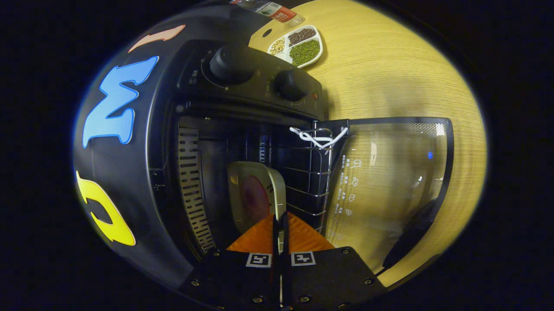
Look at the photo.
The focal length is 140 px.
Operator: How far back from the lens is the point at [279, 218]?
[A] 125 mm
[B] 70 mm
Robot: [A] 125 mm
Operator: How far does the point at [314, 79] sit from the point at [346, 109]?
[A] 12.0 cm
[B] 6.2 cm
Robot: [B] 6.2 cm
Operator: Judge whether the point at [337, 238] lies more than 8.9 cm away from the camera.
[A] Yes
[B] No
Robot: [A] Yes
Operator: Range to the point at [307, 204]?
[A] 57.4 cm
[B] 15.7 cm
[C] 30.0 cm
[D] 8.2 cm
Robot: [B] 15.7 cm
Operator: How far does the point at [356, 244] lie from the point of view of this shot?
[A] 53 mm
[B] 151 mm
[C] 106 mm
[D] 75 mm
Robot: [B] 151 mm
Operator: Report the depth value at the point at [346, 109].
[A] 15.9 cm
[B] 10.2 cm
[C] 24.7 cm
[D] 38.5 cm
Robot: [A] 15.9 cm
